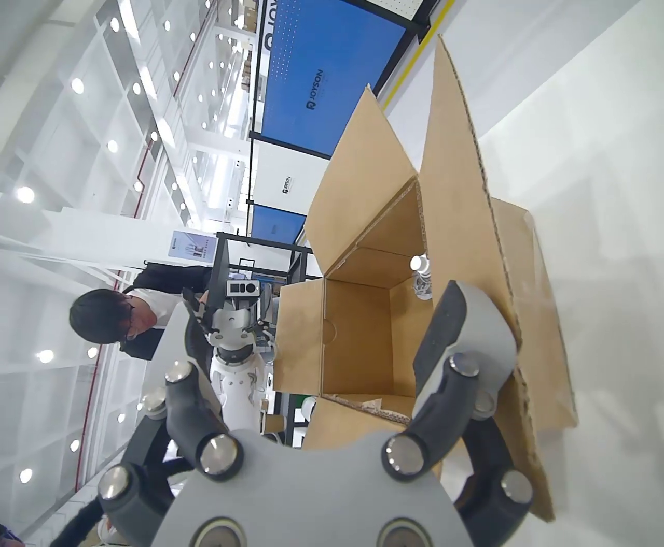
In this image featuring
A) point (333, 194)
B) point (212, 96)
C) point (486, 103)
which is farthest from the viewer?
point (212, 96)

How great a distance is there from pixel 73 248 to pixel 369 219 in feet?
14.838

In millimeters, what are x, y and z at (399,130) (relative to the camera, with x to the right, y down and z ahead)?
(599, -1191, 1933)

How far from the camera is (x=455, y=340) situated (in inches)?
3.16

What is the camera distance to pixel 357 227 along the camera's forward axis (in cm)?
35.7

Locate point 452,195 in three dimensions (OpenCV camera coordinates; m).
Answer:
(0.068, -0.044, 0.129)

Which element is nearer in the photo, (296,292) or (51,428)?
(296,292)

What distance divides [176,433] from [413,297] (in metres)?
0.458

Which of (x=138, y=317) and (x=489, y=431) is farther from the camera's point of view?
(x=138, y=317)

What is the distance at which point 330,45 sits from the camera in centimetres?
178.8

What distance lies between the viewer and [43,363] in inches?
131.18

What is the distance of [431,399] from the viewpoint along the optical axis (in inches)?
2.82

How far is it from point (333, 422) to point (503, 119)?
477mm

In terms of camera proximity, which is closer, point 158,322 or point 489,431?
point 489,431

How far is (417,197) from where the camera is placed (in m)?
0.268

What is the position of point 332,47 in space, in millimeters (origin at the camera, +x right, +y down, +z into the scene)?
(65, -1795, 1799)

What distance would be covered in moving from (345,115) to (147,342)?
2.471 metres

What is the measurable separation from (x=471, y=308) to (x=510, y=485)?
0.048 meters

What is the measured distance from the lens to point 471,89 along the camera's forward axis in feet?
4.087

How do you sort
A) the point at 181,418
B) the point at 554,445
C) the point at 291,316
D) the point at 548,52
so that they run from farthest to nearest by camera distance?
the point at 548,52 → the point at 291,316 → the point at 554,445 → the point at 181,418

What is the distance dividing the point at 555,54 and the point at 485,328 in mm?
1429

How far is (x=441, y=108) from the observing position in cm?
13.8

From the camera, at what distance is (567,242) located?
0.242 metres
